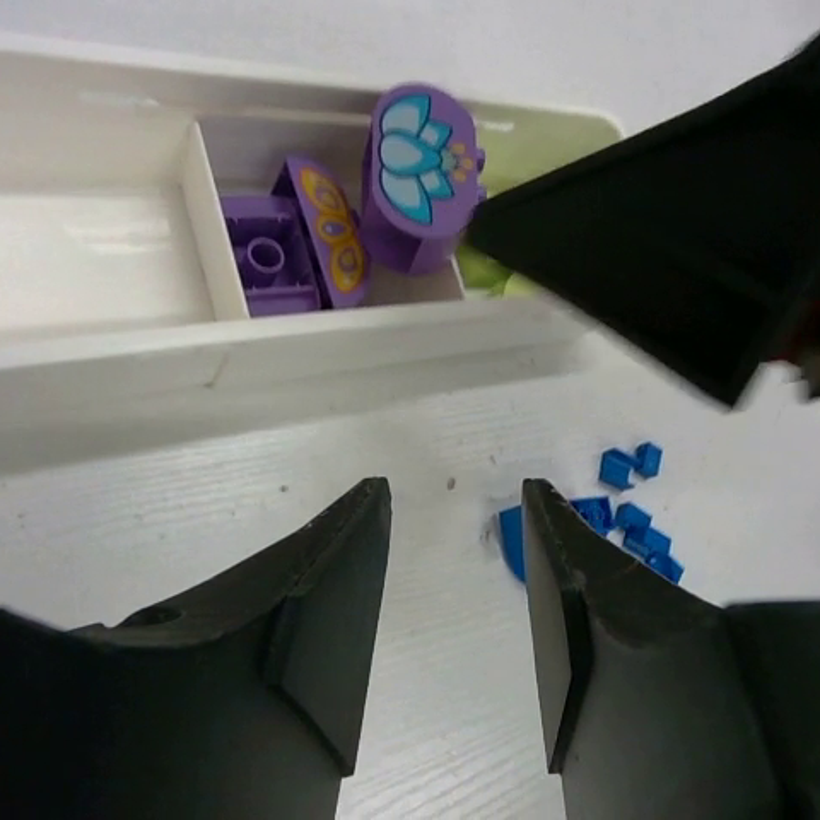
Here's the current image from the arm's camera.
The longest visible dimension of the purple lego near (424,192) is 6.7 cm.
From where the picture was taken, the purple lego near (424,192) is about 23.1 cm away.
The physical width of the purple lego near (424,192) comes out to 4.0 cm.
